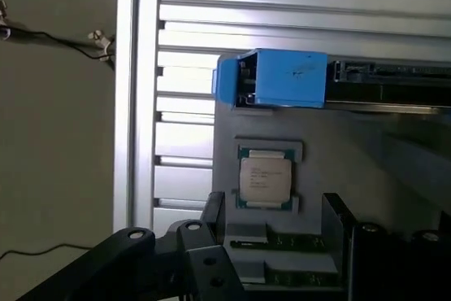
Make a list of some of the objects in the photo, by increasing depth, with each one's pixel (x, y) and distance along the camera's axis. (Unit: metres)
- blue plastic bracket: [287, 78]; 0.116 m
- green circuit board: [276, 241]; 0.267 m

